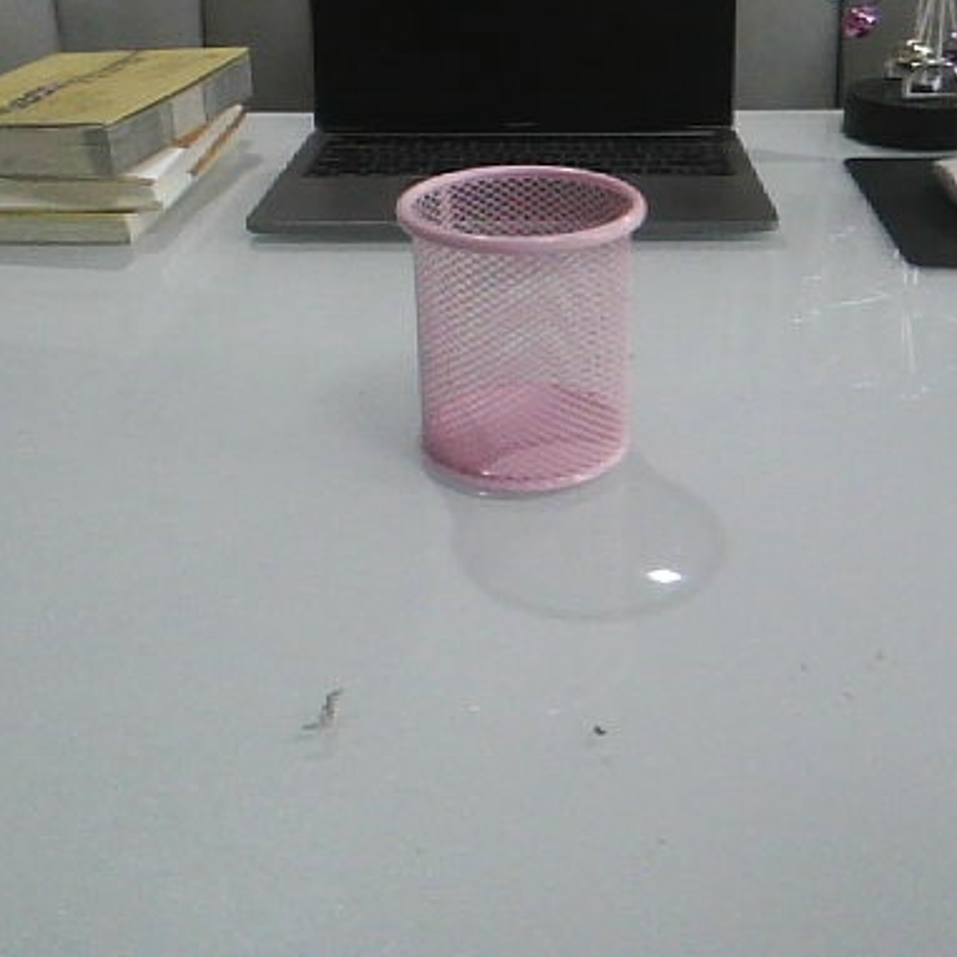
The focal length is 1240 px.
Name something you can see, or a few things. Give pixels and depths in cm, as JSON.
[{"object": "ferris wheel desk toy", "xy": [918, 96], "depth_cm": 87.7}, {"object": "middle white book", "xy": [154, 182], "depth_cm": 70.6}]
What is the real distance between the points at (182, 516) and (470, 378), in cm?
11.6
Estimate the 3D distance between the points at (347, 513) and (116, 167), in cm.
33.5
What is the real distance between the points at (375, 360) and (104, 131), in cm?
23.8
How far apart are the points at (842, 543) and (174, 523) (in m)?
0.234
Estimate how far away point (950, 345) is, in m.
0.571
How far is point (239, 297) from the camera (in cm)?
63.2
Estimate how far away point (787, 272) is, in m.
0.657
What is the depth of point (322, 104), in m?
0.881
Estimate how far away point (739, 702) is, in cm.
35.2
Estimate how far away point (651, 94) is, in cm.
87.7
